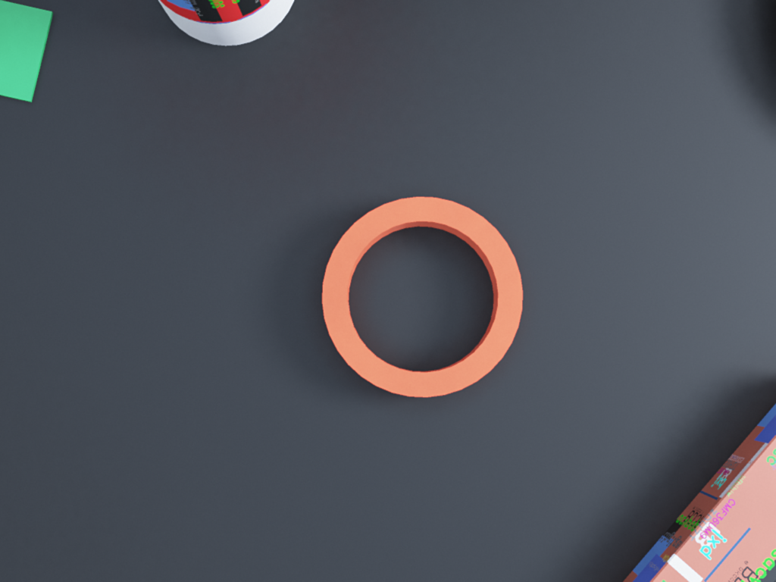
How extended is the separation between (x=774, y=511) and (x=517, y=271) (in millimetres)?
170

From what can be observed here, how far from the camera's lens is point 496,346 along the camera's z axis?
1.872ft

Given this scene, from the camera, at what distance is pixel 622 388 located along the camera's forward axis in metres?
0.593

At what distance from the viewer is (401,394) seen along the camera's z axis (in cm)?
56.9

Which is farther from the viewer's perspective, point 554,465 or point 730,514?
point 554,465

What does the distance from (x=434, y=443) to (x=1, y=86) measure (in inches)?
11.59

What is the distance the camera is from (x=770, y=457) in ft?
1.822

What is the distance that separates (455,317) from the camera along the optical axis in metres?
0.595

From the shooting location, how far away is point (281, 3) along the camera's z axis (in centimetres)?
58.2

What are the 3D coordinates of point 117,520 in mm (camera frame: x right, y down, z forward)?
(-140, 118, 590)

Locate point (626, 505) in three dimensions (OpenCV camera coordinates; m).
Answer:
(0.123, 0.111, 0.590)

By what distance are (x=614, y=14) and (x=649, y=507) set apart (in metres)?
0.259

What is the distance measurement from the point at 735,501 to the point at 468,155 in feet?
0.719

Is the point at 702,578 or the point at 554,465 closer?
the point at 702,578

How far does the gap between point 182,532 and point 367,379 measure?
0.127m

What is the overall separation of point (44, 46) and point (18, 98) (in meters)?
0.031

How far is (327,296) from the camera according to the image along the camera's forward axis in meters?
0.572

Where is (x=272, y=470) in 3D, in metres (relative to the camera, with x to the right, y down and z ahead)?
(-0.060, 0.093, 0.591)

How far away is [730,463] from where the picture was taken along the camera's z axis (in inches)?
22.91

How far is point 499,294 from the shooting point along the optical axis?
1.876 ft
